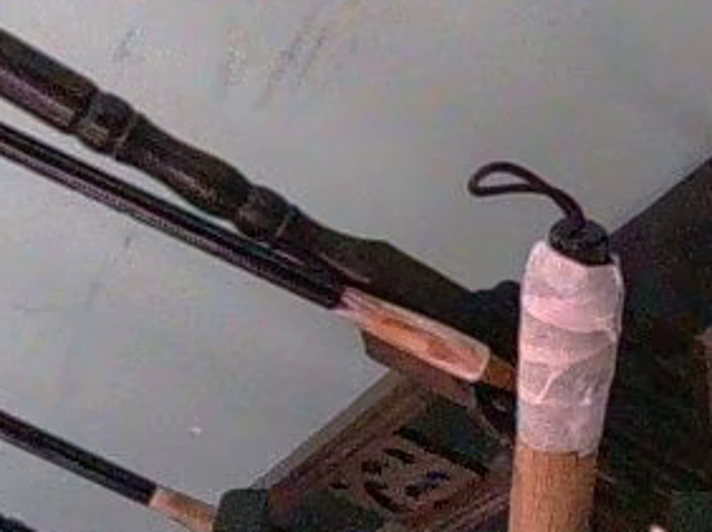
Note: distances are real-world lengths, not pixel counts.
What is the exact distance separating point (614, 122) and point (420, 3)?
0.092m

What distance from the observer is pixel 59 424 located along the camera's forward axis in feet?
2.235

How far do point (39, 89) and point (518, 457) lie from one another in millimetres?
132

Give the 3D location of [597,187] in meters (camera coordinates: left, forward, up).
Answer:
(-0.103, 0.419, 0.034)

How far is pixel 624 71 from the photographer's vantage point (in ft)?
1.224

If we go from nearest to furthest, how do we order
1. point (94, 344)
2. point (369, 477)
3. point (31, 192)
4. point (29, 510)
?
point (369, 477), point (31, 192), point (94, 344), point (29, 510)

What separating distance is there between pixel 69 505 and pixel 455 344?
613mm

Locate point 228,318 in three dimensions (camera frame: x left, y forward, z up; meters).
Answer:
(0.069, 0.552, -0.028)

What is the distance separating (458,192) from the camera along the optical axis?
1.449ft

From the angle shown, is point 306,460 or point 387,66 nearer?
point 306,460

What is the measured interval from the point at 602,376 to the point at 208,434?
0.531 metres

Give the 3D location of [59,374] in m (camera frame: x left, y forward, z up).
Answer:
(0.182, 0.633, -0.066)

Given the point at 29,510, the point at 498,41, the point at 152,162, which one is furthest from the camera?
the point at 29,510

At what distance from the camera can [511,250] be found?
0.462 m

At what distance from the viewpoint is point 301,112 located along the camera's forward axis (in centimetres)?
42.6

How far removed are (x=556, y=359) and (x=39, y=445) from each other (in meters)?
0.228

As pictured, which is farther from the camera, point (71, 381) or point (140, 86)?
point (71, 381)

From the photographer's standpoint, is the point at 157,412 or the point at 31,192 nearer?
the point at 31,192

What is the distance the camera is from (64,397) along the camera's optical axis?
654 millimetres

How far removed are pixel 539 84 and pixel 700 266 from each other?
9.5 cm

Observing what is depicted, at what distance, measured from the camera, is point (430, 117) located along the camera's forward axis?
413 mm

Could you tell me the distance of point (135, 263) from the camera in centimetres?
53.2

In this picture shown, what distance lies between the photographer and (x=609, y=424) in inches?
9.96
